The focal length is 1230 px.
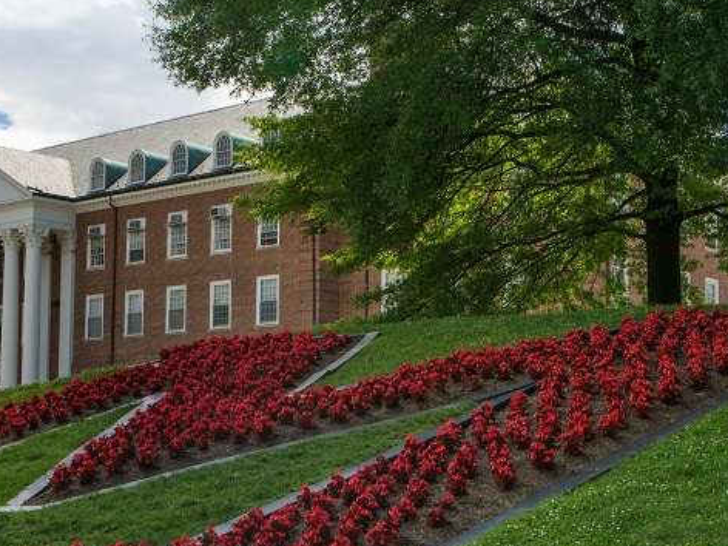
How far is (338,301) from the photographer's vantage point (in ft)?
141

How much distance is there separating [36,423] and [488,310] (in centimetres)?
1052

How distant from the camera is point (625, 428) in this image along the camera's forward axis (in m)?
11.2

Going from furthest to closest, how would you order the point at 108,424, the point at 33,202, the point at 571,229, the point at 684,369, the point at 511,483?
the point at 33,202 → the point at 571,229 → the point at 108,424 → the point at 684,369 → the point at 511,483

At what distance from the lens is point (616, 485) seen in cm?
952

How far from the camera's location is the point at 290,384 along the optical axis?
1621 cm

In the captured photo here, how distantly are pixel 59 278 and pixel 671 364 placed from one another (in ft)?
142

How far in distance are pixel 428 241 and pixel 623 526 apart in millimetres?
16504

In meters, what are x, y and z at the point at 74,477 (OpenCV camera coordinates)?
(-3.08, 2.19, 12.90)

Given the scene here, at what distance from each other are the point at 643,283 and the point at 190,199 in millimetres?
21189

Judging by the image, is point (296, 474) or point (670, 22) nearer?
point (296, 474)

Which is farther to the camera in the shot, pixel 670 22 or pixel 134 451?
pixel 670 22

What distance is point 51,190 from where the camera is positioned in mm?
51811

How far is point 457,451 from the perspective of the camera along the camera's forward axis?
11.0 meters

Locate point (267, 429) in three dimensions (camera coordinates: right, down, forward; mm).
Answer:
(-1056, 1719, 13478)

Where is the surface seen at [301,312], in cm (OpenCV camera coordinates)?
(-218, 137, 4308)

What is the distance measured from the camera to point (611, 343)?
14.2 metres

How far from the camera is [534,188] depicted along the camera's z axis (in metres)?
25.4

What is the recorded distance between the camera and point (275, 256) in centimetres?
4448

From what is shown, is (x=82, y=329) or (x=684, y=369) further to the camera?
(x=82, y=329)

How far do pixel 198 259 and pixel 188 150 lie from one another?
4495 mm

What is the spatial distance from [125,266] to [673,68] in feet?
117

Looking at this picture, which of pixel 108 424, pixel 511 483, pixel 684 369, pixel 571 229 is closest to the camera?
pixel 511 483
